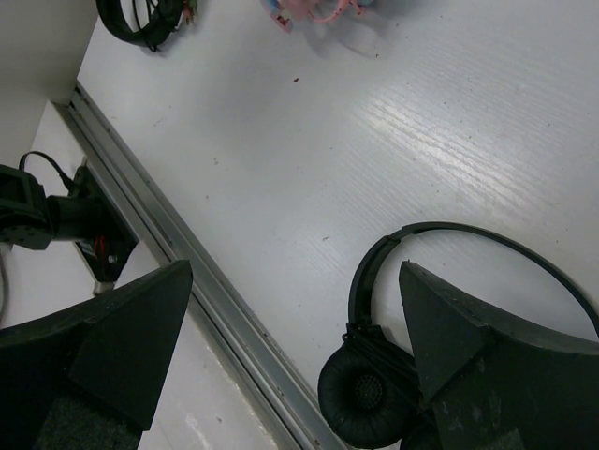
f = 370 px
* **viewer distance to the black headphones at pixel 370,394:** 24.4 centimeters
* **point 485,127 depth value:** 24.6 centimeters
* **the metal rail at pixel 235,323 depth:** 37.4 centimeters
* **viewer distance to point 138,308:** 10.4 centimeters
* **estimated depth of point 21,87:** 62.2 centimeters
